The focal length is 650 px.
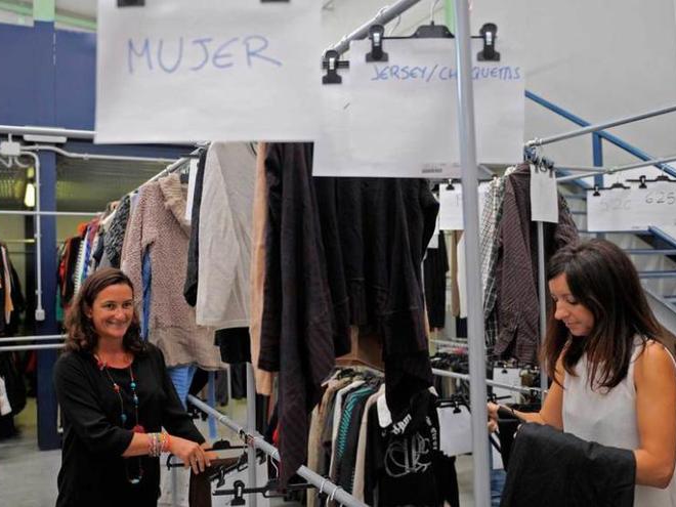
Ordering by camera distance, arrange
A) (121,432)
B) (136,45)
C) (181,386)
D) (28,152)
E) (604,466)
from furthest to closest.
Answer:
(28,152)
(181,386)
(121,432)
(604,466)
(136,45)

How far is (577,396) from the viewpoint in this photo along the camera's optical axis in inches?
66.2

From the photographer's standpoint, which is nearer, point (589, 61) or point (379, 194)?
point (379, 194)

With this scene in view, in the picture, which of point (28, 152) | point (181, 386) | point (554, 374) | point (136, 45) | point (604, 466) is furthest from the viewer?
point (28, 152)

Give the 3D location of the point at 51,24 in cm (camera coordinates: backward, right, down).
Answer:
(-597, -263, -211)

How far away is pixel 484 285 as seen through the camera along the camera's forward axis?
10.7ft

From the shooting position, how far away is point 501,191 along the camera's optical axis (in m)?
3.32

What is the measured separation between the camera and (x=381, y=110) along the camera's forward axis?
3.98 feet

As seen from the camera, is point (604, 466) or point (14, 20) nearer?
point (604, 466)

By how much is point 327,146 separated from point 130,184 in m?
6.96

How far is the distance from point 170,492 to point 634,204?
3226 mm

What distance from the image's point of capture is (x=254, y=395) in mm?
2423

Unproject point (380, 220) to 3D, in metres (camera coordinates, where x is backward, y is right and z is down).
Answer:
(-1.60, 0.10, -0.08)

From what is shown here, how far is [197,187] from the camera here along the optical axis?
2319mm

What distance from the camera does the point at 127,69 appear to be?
1.05 m

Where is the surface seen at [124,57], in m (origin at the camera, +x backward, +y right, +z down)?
(-1.05, -0.34, -0.32)

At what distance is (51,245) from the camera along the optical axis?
6056 mm

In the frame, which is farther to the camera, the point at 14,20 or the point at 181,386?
the point at 14,20

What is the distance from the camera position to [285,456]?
136cm

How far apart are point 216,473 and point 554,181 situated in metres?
2.01

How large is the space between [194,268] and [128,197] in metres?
1.57

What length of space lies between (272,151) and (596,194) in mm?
3116

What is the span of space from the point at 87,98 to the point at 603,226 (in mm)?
4716
